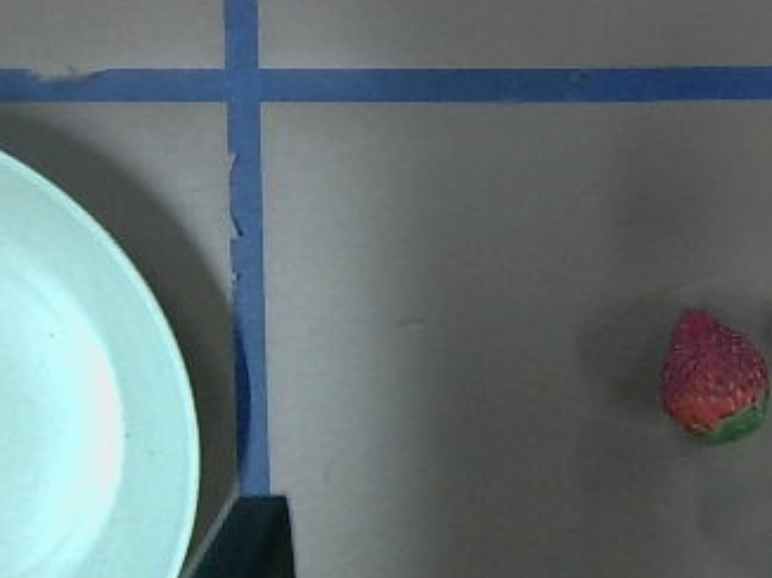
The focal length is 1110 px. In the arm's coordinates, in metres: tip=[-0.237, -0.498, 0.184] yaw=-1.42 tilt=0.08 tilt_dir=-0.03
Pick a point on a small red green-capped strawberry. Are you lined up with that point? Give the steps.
Small red green-capped strawberry: at (716, 380)
Going straight down, the gripper lands at: (585, 313)
Error right in the image: about 0.036 m
Error up in the image: about -0.015 m
Image right, in the arm's axes = (cos(yaw), sin(yaw)) = (cos(-1.42), sin(-1.42)) = (0.150, -0.989)
Image up, in the arm's axes = (-sin(yaw), cos(yaw)) = (0.989, 0.150)
Move = error right * image right + error up * image up = 0.036 * (0.150, -0.989) + (-0.015) * (0.989, 0.150) = (-0.009, -0.038) m
New position = tip + move = (-0.237, -0.498) + (-0.009, -0.038) = (-0.246, -0.536) m
Length of the move = sqrt((-0.009)^2 + (-0.038)^2) = 0.039 m
Lined up (within 0.02 m)? 0.039 >= 0.02, so no
